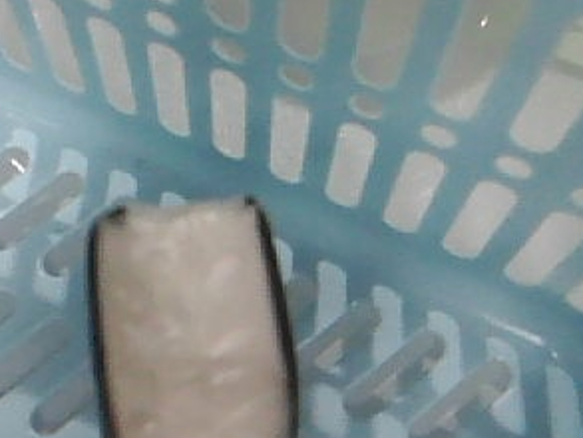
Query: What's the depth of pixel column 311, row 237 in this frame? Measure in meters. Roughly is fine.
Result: 0.32 meters.
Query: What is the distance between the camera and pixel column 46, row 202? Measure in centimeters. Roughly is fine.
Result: 33 centimeters.
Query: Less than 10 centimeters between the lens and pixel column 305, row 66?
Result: No.
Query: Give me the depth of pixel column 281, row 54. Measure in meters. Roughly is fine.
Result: 0.24 meters.
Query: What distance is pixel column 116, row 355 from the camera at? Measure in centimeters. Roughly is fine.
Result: 10 centimeters.
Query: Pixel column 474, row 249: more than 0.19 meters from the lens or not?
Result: Yes.
